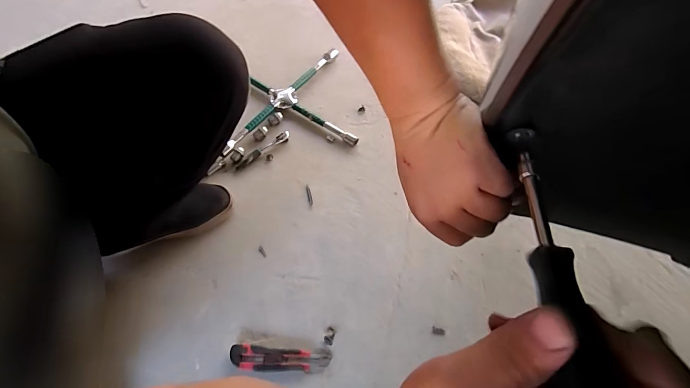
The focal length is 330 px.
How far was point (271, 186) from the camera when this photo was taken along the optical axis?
0.723 meters

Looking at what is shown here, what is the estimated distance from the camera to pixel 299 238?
676 millimetres

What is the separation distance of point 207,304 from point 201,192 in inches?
8.54

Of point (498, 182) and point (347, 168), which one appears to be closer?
point (498, 182)

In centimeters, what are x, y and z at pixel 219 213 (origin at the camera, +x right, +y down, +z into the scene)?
(-25.9, 4.0, 66.0)

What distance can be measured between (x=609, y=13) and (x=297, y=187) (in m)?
0.623

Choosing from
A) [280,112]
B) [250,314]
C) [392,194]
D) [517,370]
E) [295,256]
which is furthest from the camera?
[280,112]

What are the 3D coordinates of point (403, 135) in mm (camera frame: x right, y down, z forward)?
(48, -49, 273)

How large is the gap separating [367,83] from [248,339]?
0.685m

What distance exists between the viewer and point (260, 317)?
1.940 feet

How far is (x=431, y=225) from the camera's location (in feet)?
0.929

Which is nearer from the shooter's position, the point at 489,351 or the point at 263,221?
the point at 489,351

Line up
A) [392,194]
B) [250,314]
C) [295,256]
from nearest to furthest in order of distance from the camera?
[250,314] → [295,256] → [392,194]

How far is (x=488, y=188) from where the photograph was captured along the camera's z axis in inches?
9.52

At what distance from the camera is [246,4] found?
1044 mm

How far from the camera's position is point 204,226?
66.0cm

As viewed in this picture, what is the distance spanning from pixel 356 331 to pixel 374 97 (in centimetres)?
57.3

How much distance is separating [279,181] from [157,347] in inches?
15.04

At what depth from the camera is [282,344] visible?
1.905ft

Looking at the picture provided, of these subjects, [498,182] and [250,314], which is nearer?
[498,182]

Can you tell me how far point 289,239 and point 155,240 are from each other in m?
0.266

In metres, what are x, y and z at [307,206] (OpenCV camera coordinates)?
(-0.084, 0.026, 0.711)

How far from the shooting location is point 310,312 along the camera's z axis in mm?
609
